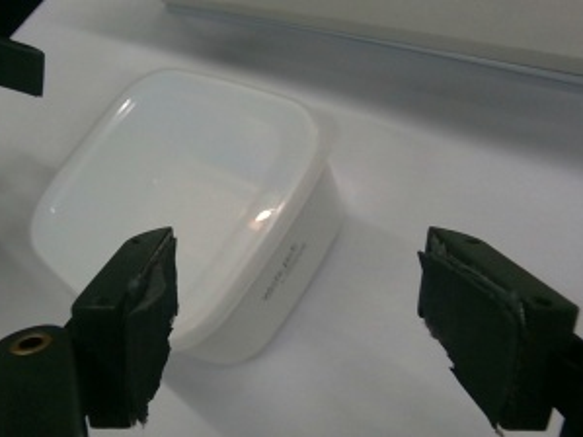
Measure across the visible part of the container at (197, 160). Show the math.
True size ≈ 13.0 cm
Opposite edges: (86, 138), (313, 272)
Size in the image = √((313 − 86)² + (272 − 138)²) = 264 px
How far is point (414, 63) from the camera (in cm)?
23.3
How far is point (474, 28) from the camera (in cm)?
21.2
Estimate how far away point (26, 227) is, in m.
0.303
